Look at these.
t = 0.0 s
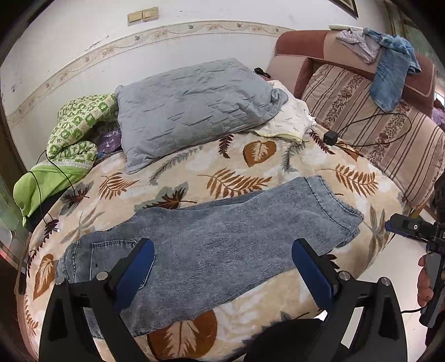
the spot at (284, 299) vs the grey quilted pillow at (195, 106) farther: The grey quilted pillow at (195, 106)
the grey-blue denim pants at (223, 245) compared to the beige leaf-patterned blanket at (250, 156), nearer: The grey-blue denim pants
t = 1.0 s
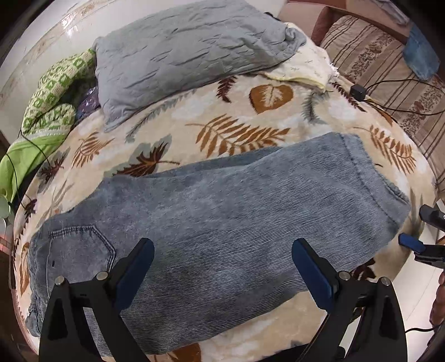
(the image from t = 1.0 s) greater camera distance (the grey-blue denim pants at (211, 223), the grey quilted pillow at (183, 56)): The grey quilted pillow
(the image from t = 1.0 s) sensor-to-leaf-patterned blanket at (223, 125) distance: 301mm
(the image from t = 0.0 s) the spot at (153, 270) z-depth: 245mm
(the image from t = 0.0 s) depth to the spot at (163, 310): 184mm
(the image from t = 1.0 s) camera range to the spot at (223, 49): 326mm
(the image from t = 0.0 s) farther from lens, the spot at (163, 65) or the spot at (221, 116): The spot at (163, 65)
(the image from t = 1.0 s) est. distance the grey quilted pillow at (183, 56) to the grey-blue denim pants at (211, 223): 409mm
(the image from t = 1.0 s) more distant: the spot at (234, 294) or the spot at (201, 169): The spot at (201, 169)
